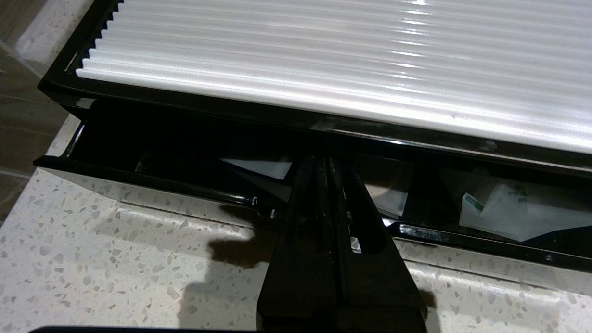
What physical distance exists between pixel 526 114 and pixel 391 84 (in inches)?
1.64

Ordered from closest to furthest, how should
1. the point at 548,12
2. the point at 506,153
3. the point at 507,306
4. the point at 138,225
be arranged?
the point at 506,153 → the point at 548,12 → the point at 507,306 → the point at 138,225

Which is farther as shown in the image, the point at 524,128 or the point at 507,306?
the point at 507,306

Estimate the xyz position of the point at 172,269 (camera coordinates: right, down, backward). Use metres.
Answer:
(-0.059, 0.049, -0.149)

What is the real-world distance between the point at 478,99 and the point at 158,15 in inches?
4.74

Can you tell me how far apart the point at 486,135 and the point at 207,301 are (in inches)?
5.15

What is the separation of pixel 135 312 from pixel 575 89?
0.191 meters

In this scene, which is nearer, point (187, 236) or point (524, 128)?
point (524, 128)

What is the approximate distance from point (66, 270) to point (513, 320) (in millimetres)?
207

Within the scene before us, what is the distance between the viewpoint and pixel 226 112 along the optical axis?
4.03 inches

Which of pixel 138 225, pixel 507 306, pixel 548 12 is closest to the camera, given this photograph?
pixel 548 12

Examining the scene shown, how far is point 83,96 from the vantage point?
0.112m

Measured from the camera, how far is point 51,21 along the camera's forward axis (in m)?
0.162

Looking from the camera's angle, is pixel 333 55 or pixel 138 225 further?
pixel 138 225

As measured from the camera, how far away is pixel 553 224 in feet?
0.385

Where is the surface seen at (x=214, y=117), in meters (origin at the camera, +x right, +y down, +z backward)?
(-0.027, -0.016, -0.103)

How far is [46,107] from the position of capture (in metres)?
0.199

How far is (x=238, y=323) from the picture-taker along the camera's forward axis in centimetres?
13.8

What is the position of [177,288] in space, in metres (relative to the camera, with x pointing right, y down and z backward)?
(-0.056, 0.057, -0.145)

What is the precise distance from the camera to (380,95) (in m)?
0.100

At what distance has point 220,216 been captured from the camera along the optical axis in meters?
0.133

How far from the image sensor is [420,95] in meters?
0.100

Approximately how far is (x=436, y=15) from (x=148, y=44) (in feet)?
0.349
